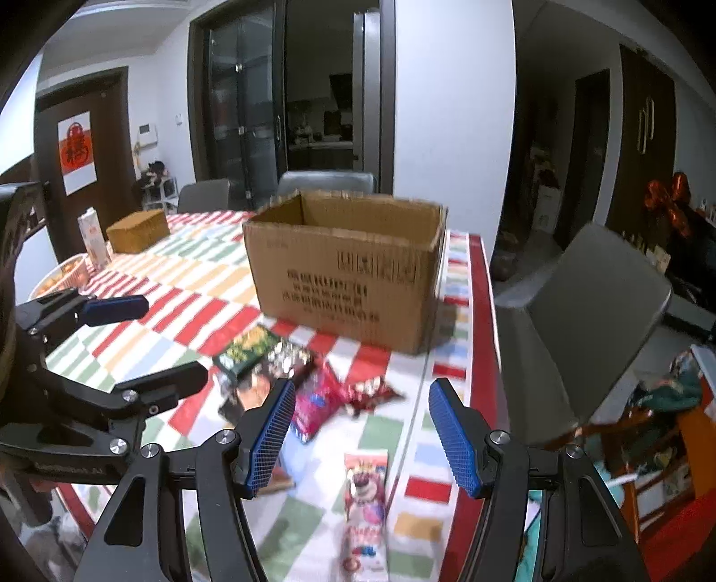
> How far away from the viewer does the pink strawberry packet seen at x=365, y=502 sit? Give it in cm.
18.6 cm, roughly.
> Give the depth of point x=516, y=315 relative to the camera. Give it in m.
Roughly 0.765 m from the viewpoint.
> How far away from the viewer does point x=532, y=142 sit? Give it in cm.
Point x=532, y=142 sits about 271.4 cm away.
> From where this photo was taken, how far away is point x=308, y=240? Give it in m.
Somewhere near 0.278 m.
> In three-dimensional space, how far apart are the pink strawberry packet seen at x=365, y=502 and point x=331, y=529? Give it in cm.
Approximately 3.9 cm.
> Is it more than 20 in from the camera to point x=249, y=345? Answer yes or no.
No.
